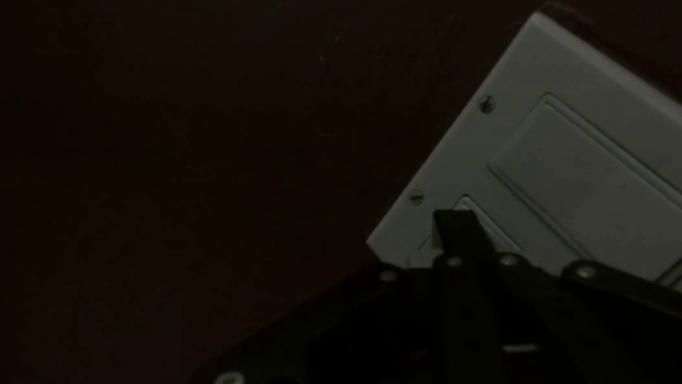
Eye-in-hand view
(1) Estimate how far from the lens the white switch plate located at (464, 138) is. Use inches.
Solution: approx. 6.9 inches
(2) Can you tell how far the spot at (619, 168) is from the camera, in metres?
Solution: approx. 0.138 metres
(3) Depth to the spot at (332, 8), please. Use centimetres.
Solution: approx. 22.6 centimetres
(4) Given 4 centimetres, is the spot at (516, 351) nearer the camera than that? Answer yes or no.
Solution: no
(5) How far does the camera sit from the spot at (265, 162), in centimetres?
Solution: approx. 27.0 centimetres
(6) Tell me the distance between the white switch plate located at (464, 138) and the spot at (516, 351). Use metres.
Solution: approx. 0.097 metres
